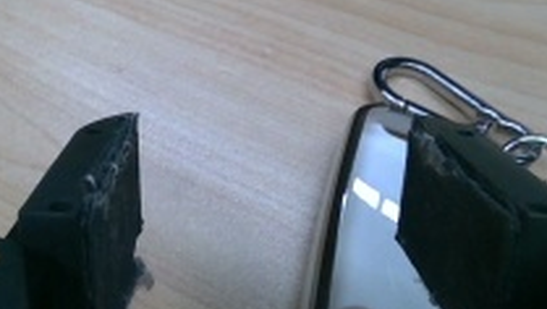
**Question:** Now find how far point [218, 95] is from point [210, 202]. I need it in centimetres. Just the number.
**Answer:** 3.2

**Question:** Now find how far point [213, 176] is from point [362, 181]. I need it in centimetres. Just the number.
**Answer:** 3.7

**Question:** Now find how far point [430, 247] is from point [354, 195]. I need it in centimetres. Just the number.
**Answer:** 3.6

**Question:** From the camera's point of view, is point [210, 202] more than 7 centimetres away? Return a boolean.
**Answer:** True

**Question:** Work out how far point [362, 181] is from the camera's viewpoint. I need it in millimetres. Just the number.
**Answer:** 130

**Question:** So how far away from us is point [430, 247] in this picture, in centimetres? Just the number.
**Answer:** 9.4

